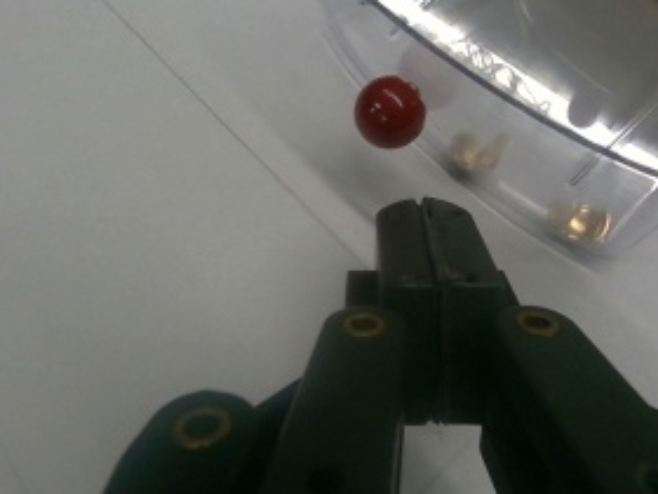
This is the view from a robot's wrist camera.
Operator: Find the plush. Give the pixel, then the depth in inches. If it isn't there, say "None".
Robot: None
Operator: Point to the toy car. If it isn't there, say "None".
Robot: None
Operator: Point to a red knob, then give the depth in inches. If it isn't there, say "None".
Robot: (388, 111), 5 inches
